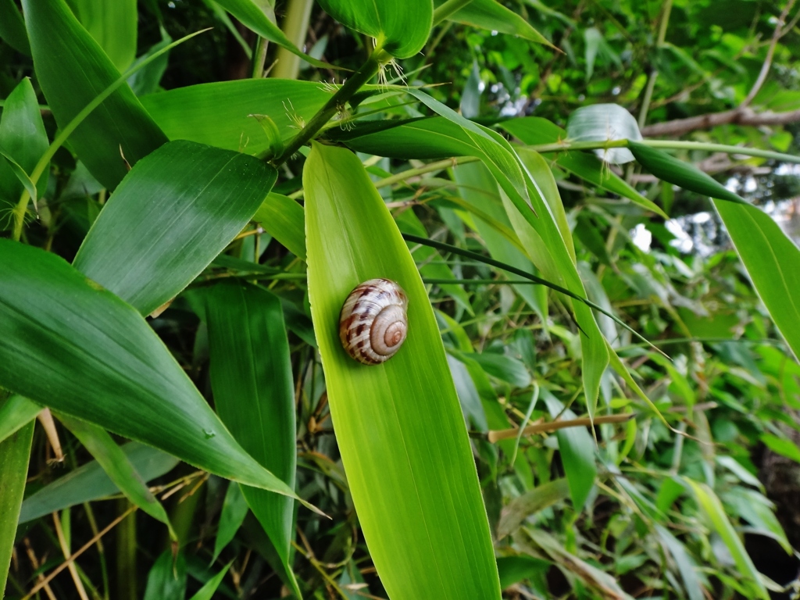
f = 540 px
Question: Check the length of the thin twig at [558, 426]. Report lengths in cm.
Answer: 6.2 cm

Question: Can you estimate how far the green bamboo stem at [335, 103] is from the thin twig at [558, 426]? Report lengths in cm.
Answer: 16.9 cm

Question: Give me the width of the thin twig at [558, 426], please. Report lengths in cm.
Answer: 0.3 cm

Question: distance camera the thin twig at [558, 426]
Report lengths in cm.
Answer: 22.7 cm

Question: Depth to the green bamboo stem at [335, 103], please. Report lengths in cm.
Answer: 11.0 cm

